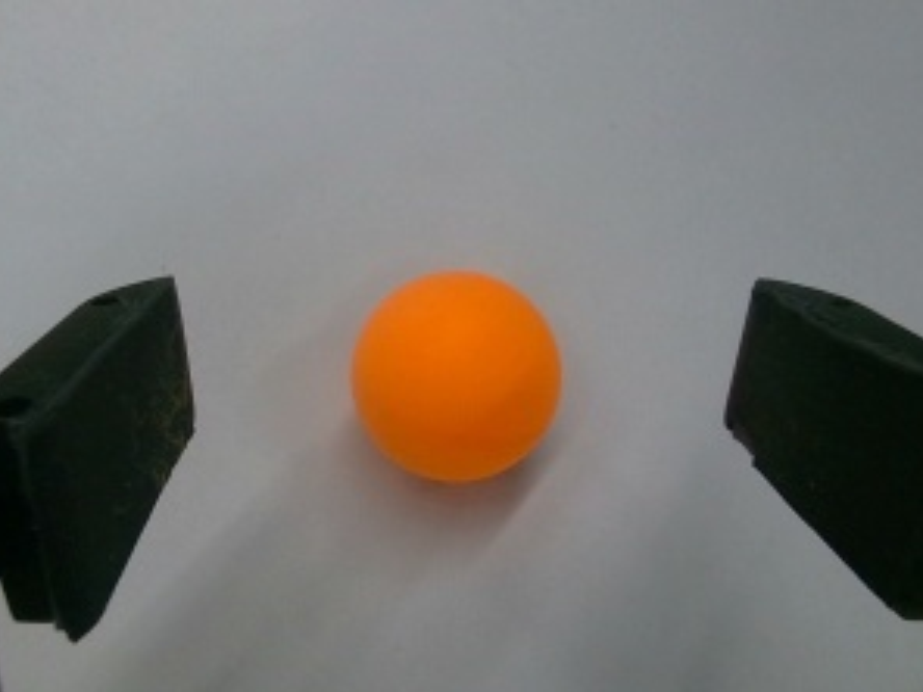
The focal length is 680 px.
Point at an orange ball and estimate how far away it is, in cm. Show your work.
Location: (456, 353)
Edge pixels: (456, 272), (456, 481)
Size in the image = 481 - 272 = 209 px
Real size ≈ 3.7 cm
Depth = focal length × real size / size in the image = 680 × 3.7 / 209 = 12.0 cm
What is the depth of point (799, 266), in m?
0.176
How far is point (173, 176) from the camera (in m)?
0.172
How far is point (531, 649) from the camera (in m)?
0.126
